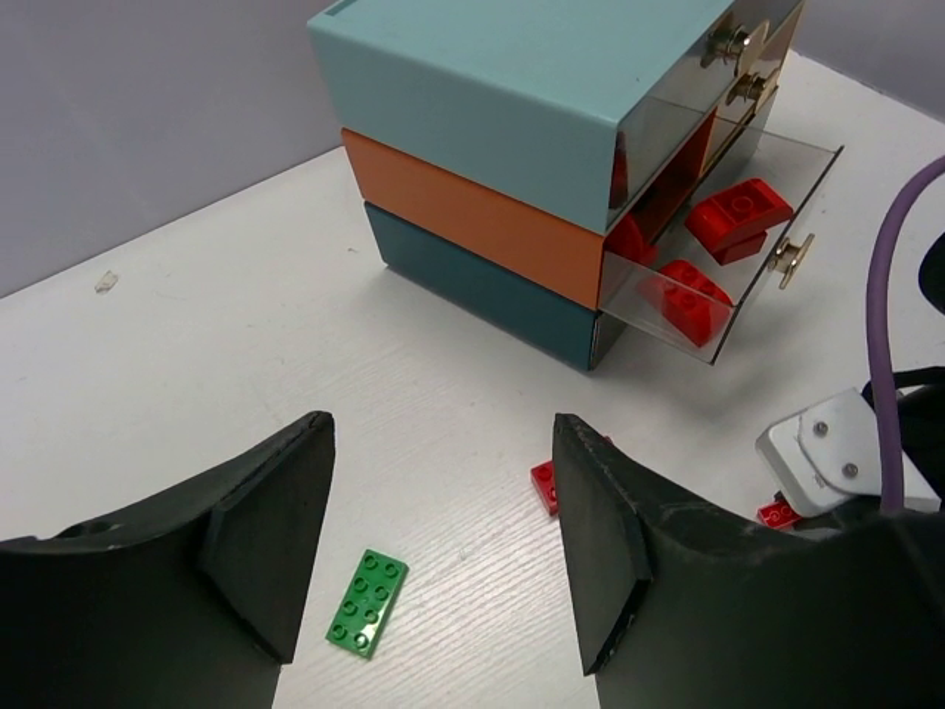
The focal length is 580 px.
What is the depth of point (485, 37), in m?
0.346
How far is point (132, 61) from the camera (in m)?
0.529
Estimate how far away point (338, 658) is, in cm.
38.2
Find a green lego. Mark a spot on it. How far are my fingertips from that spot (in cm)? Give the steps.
Where the fingertips would meet: pixel (440, 425), depth ≈ 14.9 cm
Green lego: pixel (366, 601), depth ≈ 39.1 cm
Forward = object depth - fingertip depth = 39.1 - 14.9 = 24.2 cm
Right of the fingertips ≈ -5.9 cm
Down from the fingertips ≈ 14.7 cm
Distance = √(forward² + right² + down²) = √(24.2² + (-5.9)² + 14.7²) = 28.9 cm
